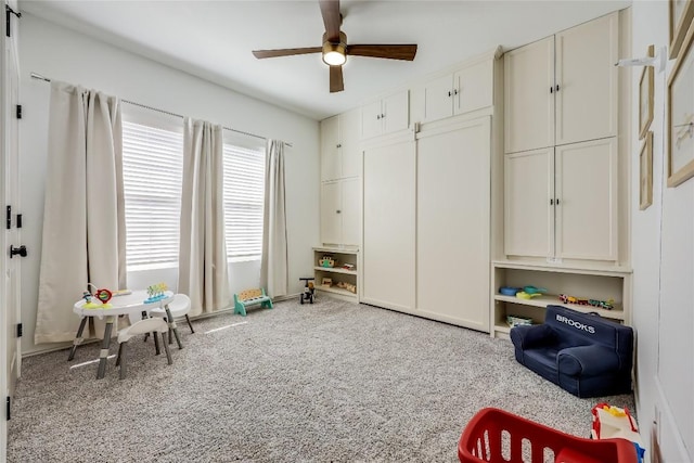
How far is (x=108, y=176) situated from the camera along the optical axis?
2750 millimetres

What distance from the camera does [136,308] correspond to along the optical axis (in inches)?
87.0

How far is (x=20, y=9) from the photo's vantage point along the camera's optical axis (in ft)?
7.85

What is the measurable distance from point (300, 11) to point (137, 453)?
3048 millimetres

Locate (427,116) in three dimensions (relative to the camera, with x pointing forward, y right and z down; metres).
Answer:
(3.39, 0.92, -1.31)

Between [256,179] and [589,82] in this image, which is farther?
[256,179]

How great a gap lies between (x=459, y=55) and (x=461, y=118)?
60 centimetres

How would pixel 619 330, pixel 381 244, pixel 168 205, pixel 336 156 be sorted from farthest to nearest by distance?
1. pixel 336 156
2. pixel 381 244
3. pixel 168 205
4. pixel 619 330

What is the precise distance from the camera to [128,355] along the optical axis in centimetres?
247

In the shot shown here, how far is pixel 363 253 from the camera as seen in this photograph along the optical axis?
13.5 feet

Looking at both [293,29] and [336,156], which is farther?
[336,156]

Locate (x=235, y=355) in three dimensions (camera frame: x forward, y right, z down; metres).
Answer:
(2.51, -0.94, 1.04)

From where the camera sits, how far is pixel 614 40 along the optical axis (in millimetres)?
2355

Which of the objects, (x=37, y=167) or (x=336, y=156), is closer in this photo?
(x=37, y=167)

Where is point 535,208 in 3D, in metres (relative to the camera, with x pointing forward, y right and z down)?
(2.78, 1.76, -0.21)

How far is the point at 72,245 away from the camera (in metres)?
2.57

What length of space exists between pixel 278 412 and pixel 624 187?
300 cm

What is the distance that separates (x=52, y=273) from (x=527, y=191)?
425 cm

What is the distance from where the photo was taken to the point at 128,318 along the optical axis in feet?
9.54

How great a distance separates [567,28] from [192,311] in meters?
4.55

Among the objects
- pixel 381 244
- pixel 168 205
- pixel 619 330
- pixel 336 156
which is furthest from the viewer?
pixel 336 156

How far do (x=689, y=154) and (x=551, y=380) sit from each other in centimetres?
182

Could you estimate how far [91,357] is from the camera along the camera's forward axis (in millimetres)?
2428
